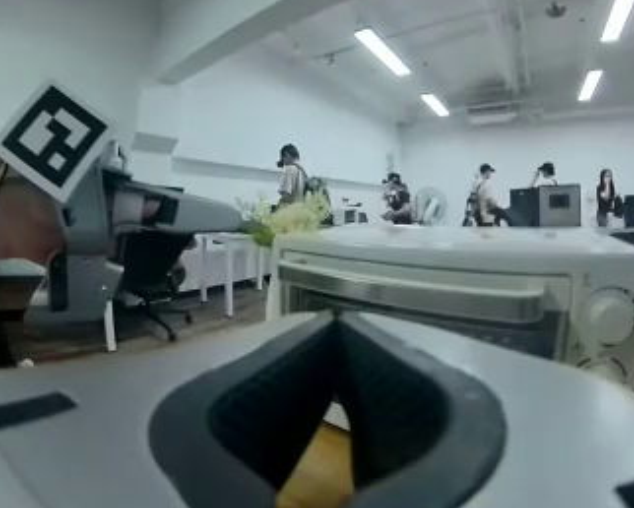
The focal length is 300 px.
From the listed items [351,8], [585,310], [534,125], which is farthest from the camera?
[534,125]

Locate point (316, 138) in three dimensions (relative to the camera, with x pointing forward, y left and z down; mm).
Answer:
(4109, 32, -1670)

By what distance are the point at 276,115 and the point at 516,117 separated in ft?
14.78

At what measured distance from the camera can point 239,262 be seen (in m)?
3.60

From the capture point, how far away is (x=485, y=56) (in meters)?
3.44

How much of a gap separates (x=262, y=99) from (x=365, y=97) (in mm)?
2342

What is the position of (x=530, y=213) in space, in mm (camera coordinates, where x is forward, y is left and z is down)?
(2597, -2176, -297)

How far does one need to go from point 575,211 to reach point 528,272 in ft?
9.61

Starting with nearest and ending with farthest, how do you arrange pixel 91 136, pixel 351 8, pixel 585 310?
pixel 91 136, pixel 585 310, pixel 351 8

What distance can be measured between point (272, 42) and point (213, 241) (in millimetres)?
2544

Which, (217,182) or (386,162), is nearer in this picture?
(217,182)

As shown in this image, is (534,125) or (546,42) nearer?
(546,42)

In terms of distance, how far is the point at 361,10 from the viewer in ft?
8.50

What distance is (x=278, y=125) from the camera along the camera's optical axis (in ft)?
11.67

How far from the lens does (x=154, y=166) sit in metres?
2.54

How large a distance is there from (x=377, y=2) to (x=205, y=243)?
130.34 inches

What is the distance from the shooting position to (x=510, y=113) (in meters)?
4.40

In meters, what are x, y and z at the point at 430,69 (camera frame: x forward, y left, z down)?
(4.063, -1.913, -3.013)

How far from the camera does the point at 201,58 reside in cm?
183.2

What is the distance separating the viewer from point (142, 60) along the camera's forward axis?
7.230 ft

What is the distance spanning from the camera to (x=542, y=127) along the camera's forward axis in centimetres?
422.8

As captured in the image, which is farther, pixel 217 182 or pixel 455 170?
pixel 455 170

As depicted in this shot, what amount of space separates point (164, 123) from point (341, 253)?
8.849 ft
